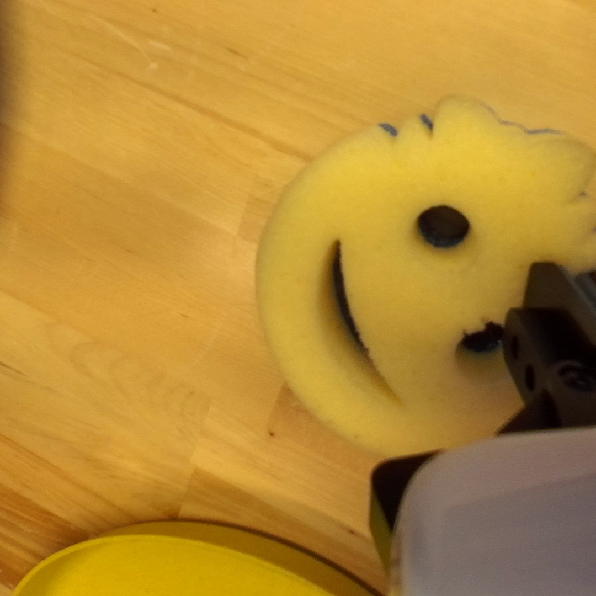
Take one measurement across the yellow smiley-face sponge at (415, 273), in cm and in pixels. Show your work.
Real size ≈ 10.2 cm
Opposite edges: (332, 430), (499, 117)
Size in the image = sqrt((499 - 332)^2 + (430 - 117)^2) = 355 px
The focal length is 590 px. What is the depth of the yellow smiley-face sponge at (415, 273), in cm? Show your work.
Distance = focal length * real size / size in the image = 590 * 10.2 / 355 = 17.0 cm
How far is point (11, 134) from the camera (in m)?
0.23
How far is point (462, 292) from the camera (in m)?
0.16
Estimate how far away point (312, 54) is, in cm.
18.6
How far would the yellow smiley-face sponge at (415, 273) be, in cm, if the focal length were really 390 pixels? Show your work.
Distance = focal length * real size / size in the image = 390 * 10.2 / 355 = 11.2 cm
